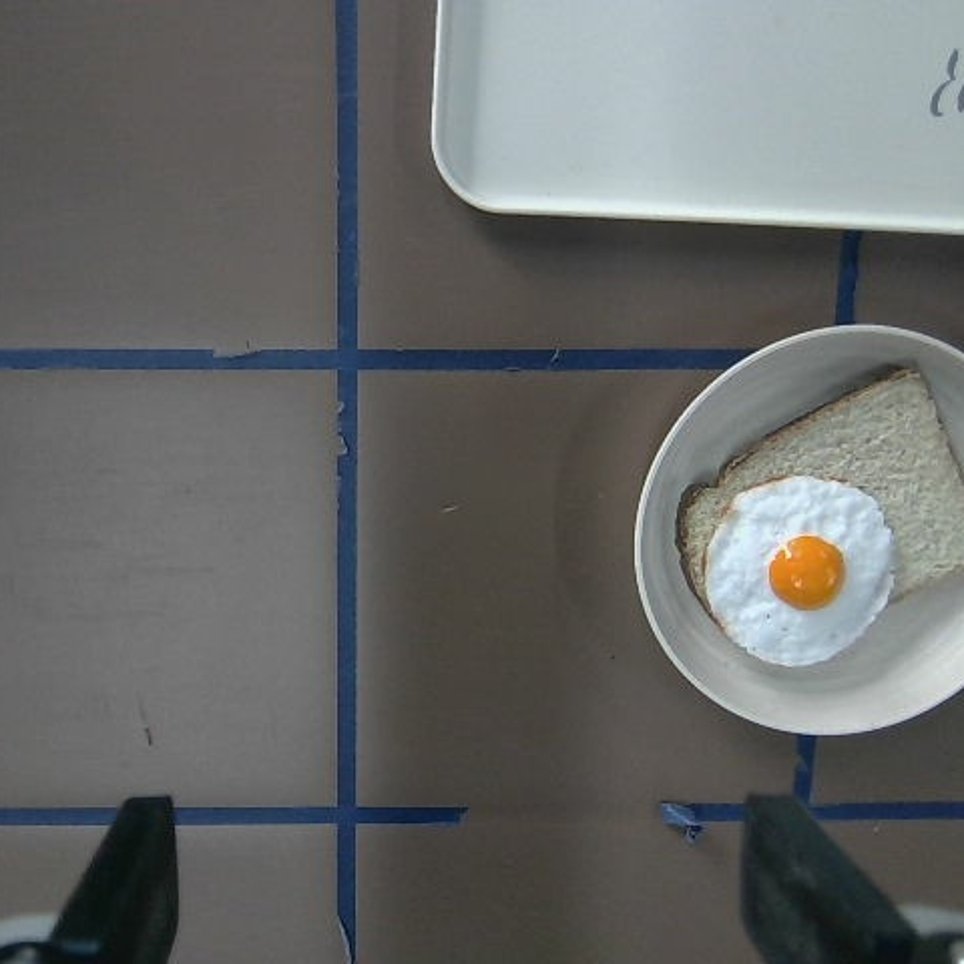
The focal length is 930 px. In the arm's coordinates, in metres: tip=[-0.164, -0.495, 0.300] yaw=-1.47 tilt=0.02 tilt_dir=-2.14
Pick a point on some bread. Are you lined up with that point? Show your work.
Bread: at (880, 440)
Going straight down, the gripper lands at: (398, 523)
Error right in the image ≈ 0.229 m
Error up in the image ≈ 0.038 m
Image right, in the arm's axes = (cos(yaw), sin(yaw)) = (cos(-1.47), sin(-1.47)) = (0.101, -0.995)
Image up, in the arm's axes = (-sin(yaw), cos(yaw)) = (0.995, 0.101)
Move = error right * image right + error up * image up = 0.229 * (0.101, -0.995) + 0.038 * (0.995, 0.101) = (0.061, -0.224) m
Target = tip + move = (-0.164, -0.495) + (0.061, -0.224) = (-0.103, -0.719) m
Distance to move = sqrt(0.061^2 + (-0.224)^2) = 0.232 m
Lined up (within 0.02 m)? 0.232 >= 0.02, so no
